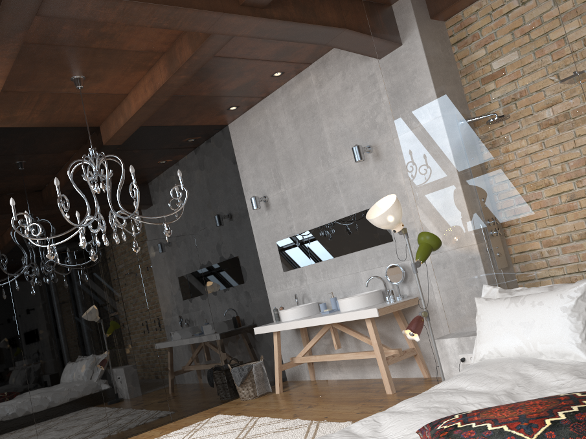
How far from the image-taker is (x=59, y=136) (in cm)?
617

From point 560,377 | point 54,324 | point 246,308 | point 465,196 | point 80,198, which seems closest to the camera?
point 560,377

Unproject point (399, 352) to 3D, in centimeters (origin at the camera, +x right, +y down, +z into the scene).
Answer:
(98, 122, 524)

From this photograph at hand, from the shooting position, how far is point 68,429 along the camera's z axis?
5530 mm

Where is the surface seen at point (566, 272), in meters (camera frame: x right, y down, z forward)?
(1.70, 0.33, 3.57)

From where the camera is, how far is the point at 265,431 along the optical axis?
4.70 metres

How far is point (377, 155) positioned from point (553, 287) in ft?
8.20

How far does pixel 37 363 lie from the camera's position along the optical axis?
18.1 feet

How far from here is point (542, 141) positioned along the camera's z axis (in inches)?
142

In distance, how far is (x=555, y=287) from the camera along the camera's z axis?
3360 mm

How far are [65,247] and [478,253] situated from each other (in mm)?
4115

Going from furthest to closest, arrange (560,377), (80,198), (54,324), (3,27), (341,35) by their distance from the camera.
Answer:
(80,198) → (54,324) → (341,35) → (3,27) → (560,377)

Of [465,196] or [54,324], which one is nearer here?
[465,196]

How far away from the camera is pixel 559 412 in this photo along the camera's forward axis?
1.81 metres

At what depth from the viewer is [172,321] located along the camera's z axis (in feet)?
21.1

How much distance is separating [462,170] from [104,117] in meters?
3.97

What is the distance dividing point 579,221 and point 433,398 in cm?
151

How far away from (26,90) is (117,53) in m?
0.96

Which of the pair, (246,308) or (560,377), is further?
(246,308)

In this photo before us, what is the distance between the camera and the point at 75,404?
562 centimetres

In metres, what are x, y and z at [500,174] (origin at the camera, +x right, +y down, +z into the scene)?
(1.39, -0.30, 3.86)

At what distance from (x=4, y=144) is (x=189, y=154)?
2.06 metres
